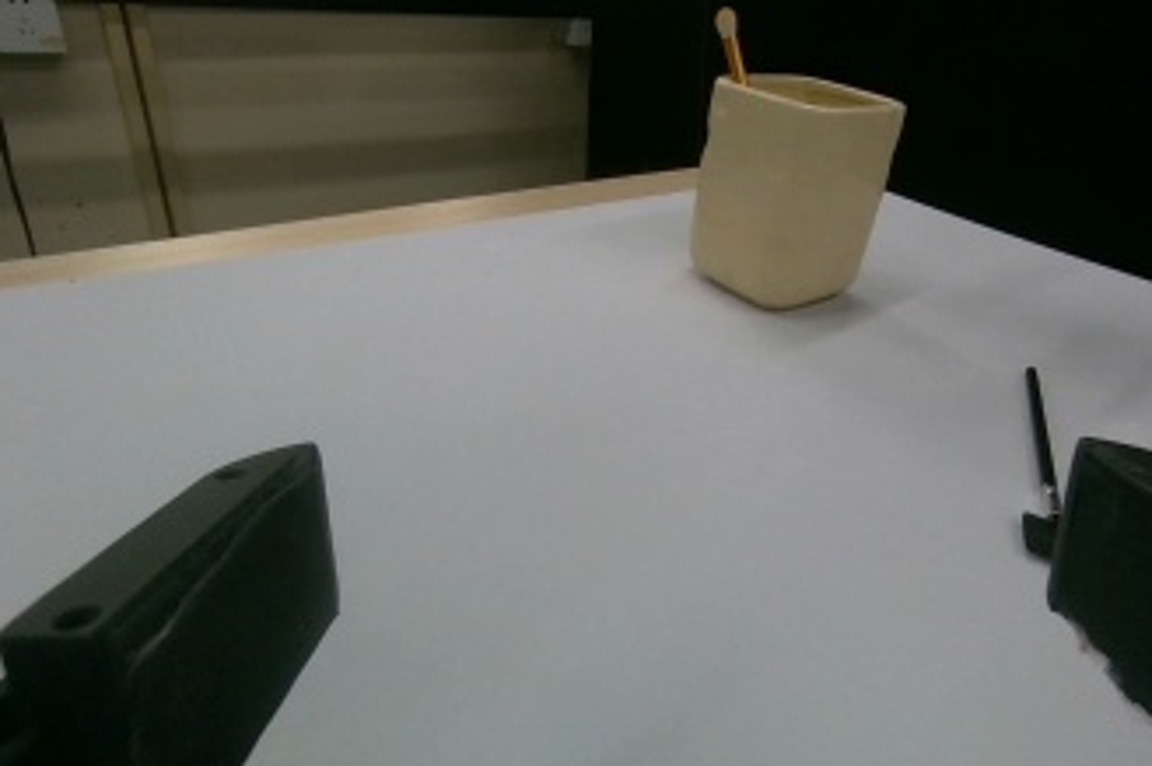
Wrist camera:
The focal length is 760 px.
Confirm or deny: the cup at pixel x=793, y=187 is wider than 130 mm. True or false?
false

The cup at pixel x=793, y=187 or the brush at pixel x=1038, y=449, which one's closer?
the brush

